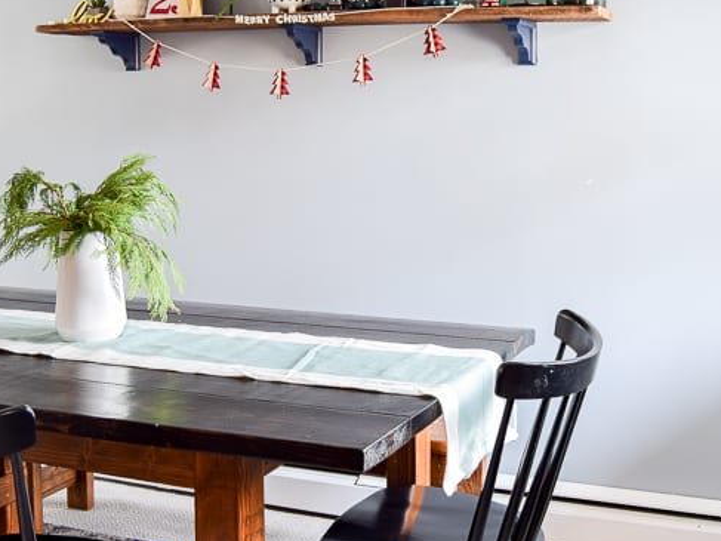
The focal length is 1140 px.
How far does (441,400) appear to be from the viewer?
1.95 meters

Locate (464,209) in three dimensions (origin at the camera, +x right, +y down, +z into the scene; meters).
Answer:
(0.30, -0.17, 3.27)

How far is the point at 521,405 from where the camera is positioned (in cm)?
321

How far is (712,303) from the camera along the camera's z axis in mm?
3012

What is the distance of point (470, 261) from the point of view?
327 centimetres

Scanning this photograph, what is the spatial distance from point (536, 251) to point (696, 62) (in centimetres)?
66

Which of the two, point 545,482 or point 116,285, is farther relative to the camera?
point 116,285

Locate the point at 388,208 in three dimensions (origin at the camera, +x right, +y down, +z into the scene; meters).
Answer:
(0.08, -0.18, 3.36)

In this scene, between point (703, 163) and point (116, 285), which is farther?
point (703, 163)

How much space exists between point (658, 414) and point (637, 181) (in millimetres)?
639

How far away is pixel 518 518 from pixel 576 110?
55.4 inches

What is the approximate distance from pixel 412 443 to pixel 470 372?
382mm

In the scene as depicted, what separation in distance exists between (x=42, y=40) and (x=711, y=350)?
2358 millimetres

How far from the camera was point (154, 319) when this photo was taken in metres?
2.63

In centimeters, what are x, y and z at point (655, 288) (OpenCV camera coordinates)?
(80, 5, 307)

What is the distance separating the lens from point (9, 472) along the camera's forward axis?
300cm

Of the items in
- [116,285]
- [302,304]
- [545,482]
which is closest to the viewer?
[545,482]

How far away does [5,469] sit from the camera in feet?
9.87

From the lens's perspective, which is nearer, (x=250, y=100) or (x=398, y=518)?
(x=398, y=518)

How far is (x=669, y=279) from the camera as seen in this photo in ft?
10.0

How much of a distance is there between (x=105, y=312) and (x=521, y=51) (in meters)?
1.39

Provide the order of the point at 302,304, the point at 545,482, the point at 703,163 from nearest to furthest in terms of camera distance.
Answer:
the point at 545,482, the point at 703,163, the point at 302,304

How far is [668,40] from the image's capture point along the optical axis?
2994 millimetres
